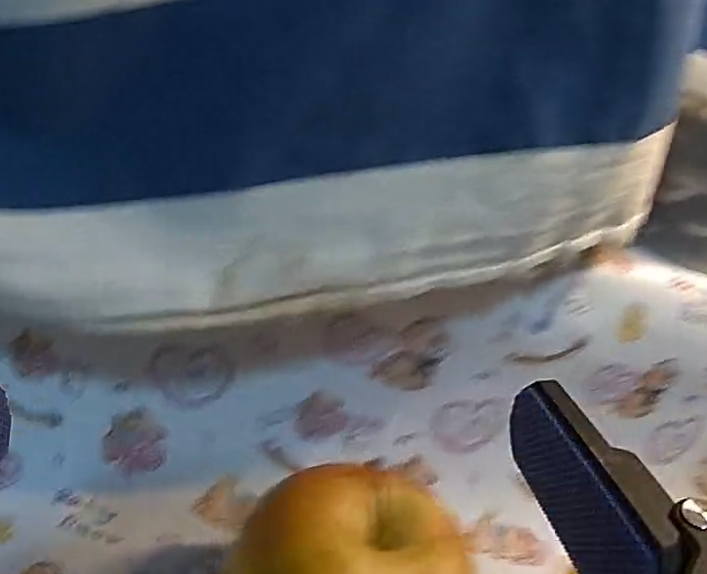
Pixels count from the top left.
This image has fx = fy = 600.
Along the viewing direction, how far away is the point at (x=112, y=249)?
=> 17.5 cm
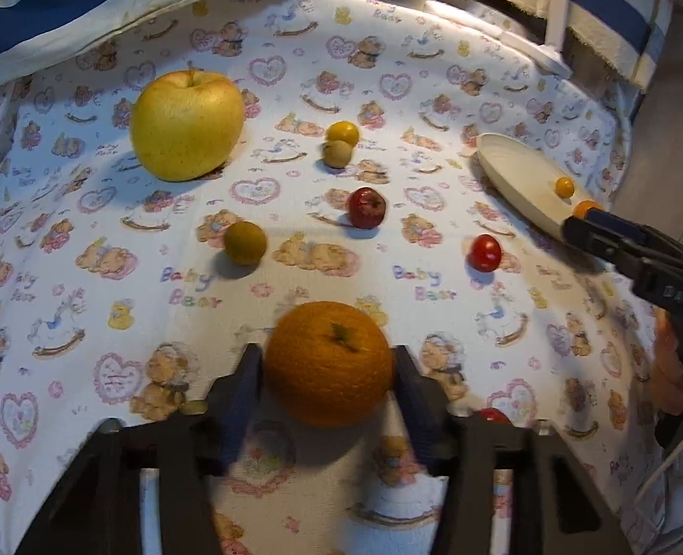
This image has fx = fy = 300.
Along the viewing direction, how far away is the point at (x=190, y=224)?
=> 16.8 cm
